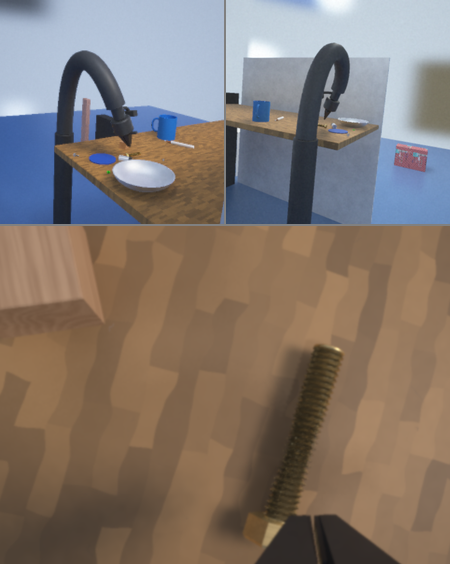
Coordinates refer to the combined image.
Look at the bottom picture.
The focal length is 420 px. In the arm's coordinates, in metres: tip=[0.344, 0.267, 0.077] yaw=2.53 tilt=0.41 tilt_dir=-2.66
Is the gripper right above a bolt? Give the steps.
Bolt: at (298, 445)
Spot straight below the gripper: (284, 499)
Gap right in the image ≈ 0.005 m
Gap up in the image ≈ 0.019 m
Image right, in the arm's axes = (cos(yaw), sin(yaw)) = (cos(2.53), sin(2.53)) = (-0.819, 0.574)
Image up, in the arm's axes = (-sin(yaw), cos(yaw)) = (-0.574, -0.819)
Move = gap right · image right + gap up · image up = 0.005 · (-0.819, 0.574) + 0.019 · (-0.574, -0.819) = (-0.015, -0.013) m
Target = tip + move = (0.344, 0.267) + (-0.015, -0.013) = (0.329, 0.254) m
Length of the move = √((-0.015)² + (-0.013)²) = 0.01985 m
Lined up (within 0.02 m)? 0.01985 < 0.02, so yes
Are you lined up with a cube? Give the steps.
Cube: at (29, 264)
Spot straight below the gripper: (284, 499)
Gap right in the image ≈ -0.072 m
Gap up in the image ≈ 0.070 m
Image right, in the arm's axes = (cos(yaw), sin(yaw)) = (cos(2.53), sin(2.53)) = (-0.819, 0.574)
Image up, in the arm's axes = (-sin(yaw), cos(yaw)) = (-0.574, -0.819)
Move = gap right · image right + gap up · image up = -0.072 · (-0.819, 0.574) + 0.070 · (-0.574, -0.819) = (0.019, -0.099) m
Target = tip + move = (0.344, 0.267) + (0.019, -0.099) = (0.363, 0.168) m
Length of the move = √(0.019² + (-0.099)²) = 0.101 m
Lined up (within 0.02 m)? 0.101 ≥ 0.02, so no
